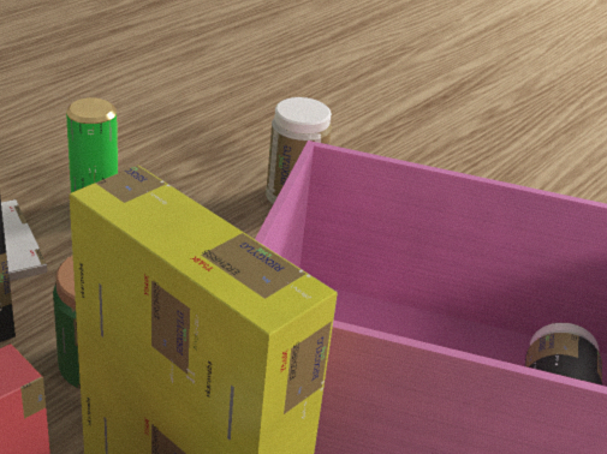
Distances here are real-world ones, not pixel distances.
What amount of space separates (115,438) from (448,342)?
37.1cm

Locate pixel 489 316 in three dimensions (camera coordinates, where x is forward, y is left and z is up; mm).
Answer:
(973, -192, -92)

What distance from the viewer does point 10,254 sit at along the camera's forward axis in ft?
3.243

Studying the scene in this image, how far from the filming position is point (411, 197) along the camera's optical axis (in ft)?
3.015

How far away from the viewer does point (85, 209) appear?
62.3 cm

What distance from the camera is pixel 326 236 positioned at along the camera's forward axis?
3.183ft

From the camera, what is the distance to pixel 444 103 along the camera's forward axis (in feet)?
4.555

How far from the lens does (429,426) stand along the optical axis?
730 millimetres

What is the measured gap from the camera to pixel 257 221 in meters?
1.098

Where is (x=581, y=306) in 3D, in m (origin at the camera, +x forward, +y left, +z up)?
(0.938, -0.275, -0.079)

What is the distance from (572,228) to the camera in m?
0.892

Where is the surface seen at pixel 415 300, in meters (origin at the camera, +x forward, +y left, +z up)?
(0.986, -0.117, -0.077)

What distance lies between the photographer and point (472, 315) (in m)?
0.977
